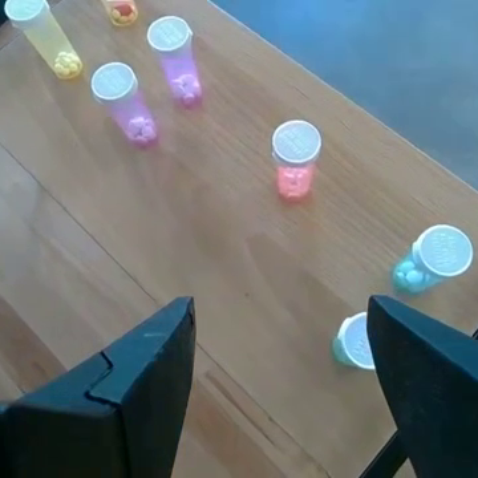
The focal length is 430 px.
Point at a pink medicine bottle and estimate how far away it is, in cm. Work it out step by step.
Pixel: (116, 92)
Edge pixels: (110, 113), (142, 97)
Apparent span = √((142 − 110)² + (113 − 97)²) = 36 px
Physical span ≈ 2.2 cm
Depth = focal length × physical span / apparent span = 430 × 2.2 / 36 = 26.3 cm
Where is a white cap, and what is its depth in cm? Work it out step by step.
Pixel: (444, 252)
Edge pixels: (422, 232), (467, 268)
Apparent span = √((467 − 422)² + (268 − 232)²) = 58 px
Physical span ≈ 2.7 cm
Depth = focal length × physical span / apparent span = 430 × 2.7 / 58 = 20.0 cm
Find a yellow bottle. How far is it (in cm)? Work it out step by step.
Pixel: (40, 19)
Edge pixels: (33, 45), (58, 24)
Apparent span = √((58 − 33)² + (45 − 24)²) = 33 px
Physical span ≈ 2.3 cm
Depth = focal length × physical span / apparent span = 430 × 2.3 / 33 = 30.0 cm
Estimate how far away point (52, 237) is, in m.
0.45
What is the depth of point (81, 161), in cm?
30.9
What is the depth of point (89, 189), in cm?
30.2
